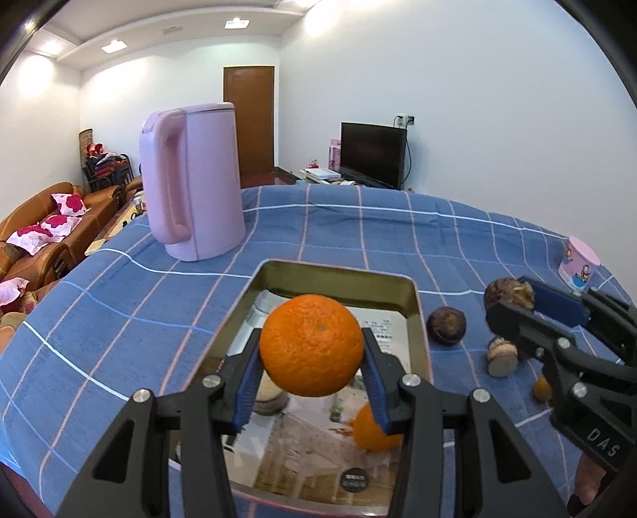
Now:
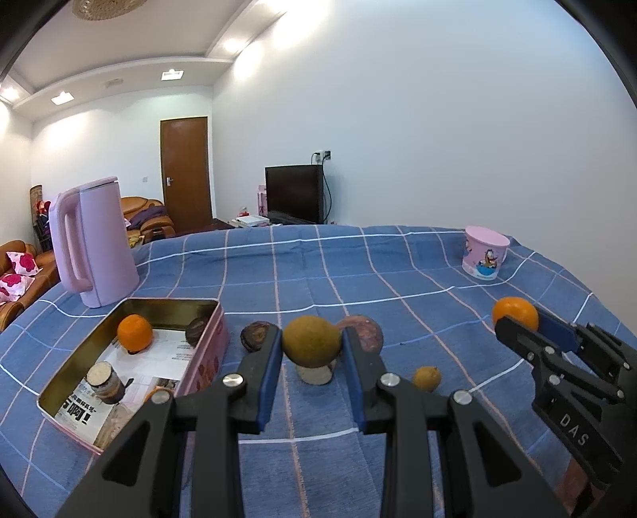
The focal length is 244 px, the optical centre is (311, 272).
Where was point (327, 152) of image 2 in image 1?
[411, 117]
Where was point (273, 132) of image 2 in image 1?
[350, 88]
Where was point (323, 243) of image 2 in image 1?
[458, 222]
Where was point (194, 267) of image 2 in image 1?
[321, 223]
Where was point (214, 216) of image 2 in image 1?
[276, 164]
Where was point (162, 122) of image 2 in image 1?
[225, 69]
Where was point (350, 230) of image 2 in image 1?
[479, 213]
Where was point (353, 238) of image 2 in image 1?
[483, 222]
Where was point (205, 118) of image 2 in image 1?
[272, 68]
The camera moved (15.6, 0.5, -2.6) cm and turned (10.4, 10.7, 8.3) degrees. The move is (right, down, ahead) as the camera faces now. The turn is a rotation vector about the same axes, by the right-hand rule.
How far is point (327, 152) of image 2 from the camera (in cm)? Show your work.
In image 1: (411, 117)
Lens distortion: too large to triangulate
Depth: about 164.8 cm
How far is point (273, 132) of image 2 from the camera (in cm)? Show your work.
In image 1: (350, 88)
Lens distortion: too large to triangulate
Depth: about 213.7 cm
